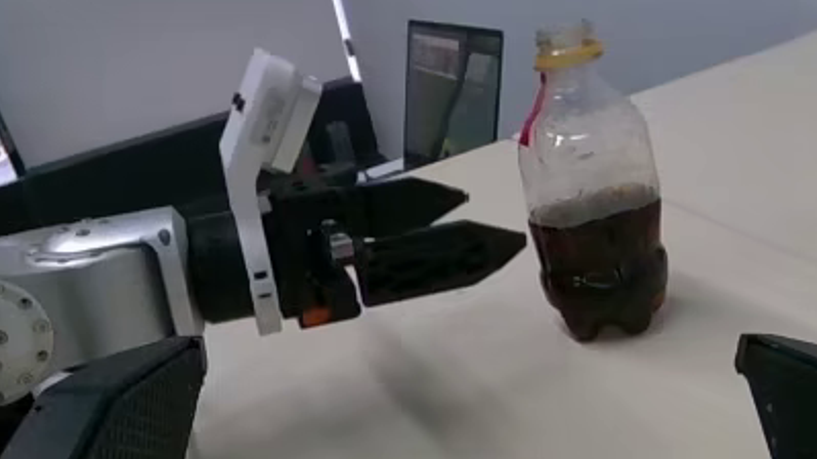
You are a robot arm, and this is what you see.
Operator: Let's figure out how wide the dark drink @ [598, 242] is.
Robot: 61mm
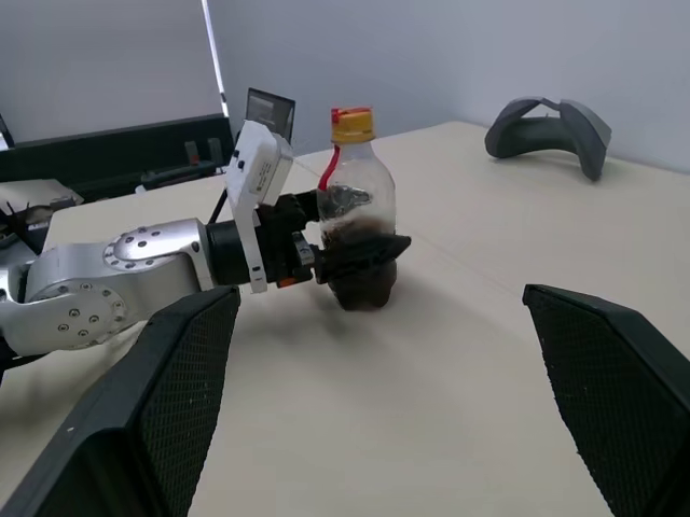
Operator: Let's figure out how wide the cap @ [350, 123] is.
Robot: 28mm
